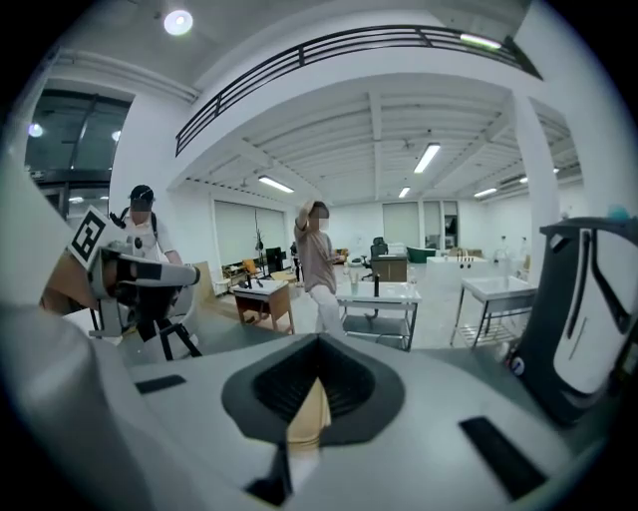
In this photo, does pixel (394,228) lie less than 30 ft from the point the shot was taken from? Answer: yes
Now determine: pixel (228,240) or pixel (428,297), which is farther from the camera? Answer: Pixel (228,240) is farther.
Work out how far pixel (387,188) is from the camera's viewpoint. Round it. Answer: Roughly 15 ft.
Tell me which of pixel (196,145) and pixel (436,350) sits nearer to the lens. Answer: That's pixel (436,350).
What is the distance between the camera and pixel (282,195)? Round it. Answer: 16 ft, roughly.
